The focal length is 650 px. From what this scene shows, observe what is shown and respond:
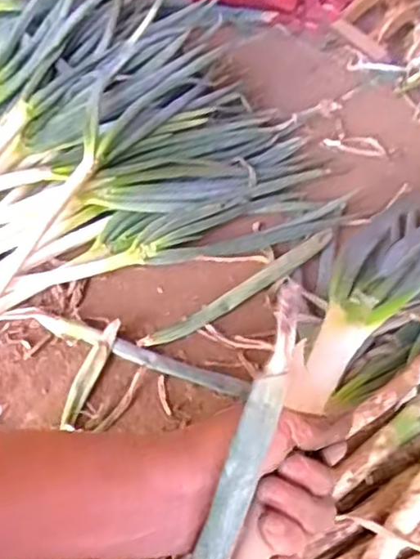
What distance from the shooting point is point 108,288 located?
0.980 m

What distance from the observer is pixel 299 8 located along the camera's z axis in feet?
5.504

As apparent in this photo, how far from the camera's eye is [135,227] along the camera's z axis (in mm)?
1042

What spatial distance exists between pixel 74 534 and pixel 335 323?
22.6 cm

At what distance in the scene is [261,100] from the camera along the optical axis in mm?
1359

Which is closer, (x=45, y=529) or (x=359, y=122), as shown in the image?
(x=45, y=529)

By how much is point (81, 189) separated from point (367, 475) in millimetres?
603

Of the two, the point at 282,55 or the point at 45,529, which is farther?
the point at 282,55

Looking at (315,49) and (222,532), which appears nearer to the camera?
(222,532)

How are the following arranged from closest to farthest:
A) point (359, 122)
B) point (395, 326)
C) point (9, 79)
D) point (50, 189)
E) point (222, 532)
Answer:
point (222, 532) < point (395, 326) < point (50, 189) < point (9, 79) < point (359, 122)

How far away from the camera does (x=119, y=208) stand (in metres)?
1.049

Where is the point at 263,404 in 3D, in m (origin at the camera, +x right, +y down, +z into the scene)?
(0.020, 0.049, 0.248)

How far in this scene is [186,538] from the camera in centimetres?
28.8

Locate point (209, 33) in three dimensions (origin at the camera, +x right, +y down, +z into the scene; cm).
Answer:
(-0.6, -46.3, 128.2)

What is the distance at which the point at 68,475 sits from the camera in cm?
27.1

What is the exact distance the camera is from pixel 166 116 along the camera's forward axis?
113.3cm

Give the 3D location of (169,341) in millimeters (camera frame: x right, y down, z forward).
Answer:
(-58, 89, 911)

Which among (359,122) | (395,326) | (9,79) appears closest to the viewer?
(395,326)

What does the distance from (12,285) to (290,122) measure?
63.6 centimetres

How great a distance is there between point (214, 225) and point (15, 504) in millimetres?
830

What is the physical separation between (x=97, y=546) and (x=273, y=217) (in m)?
0.891

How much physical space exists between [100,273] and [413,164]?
2.116 feet

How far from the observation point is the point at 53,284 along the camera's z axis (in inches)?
37.80
